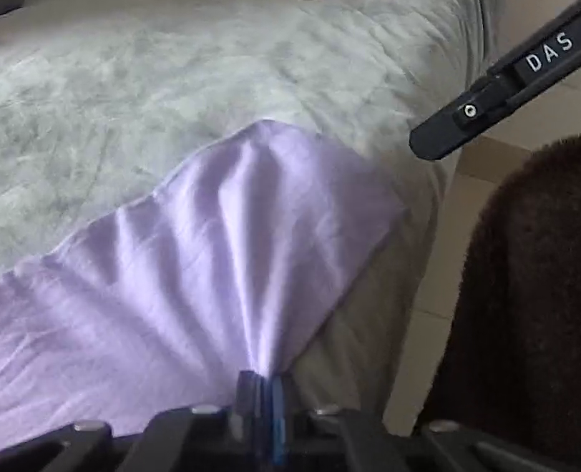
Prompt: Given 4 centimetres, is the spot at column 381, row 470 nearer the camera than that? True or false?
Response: false

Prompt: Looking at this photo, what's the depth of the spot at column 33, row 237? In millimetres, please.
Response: approx. 208 millimetres

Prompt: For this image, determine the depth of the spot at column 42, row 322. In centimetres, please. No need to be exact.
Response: approx. 17 centimetres

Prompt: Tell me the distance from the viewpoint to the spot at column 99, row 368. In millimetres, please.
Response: approx. 162 millimetres

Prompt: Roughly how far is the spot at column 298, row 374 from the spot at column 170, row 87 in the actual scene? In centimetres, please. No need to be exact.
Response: approx. 21 centimetres

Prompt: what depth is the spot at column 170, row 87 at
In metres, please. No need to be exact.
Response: approx. 0.31 metres

